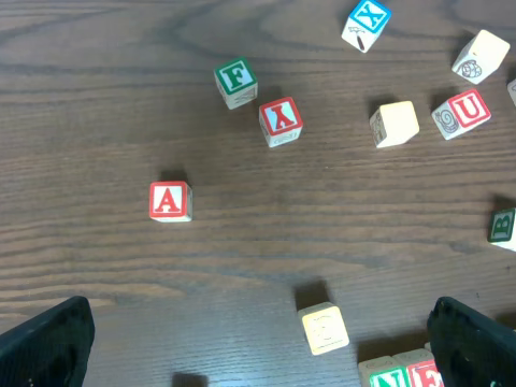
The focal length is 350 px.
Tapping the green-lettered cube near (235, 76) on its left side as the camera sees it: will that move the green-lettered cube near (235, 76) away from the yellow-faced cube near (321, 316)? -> no
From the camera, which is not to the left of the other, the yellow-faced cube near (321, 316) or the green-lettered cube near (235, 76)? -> the yellow-faced cube
